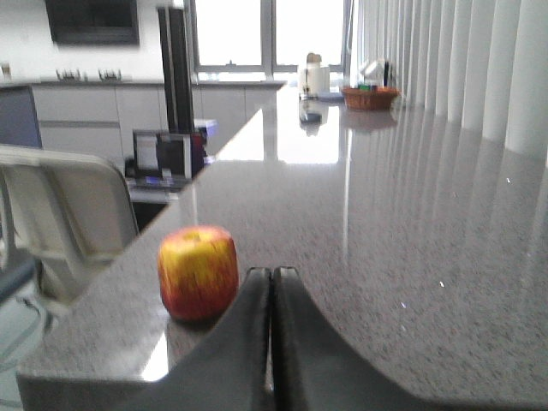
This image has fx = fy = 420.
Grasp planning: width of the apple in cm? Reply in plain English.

Approximately 6 cm.

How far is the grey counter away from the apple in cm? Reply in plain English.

Looks like 32 cm.

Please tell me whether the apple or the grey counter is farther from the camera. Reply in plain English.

The grey counter is further away.

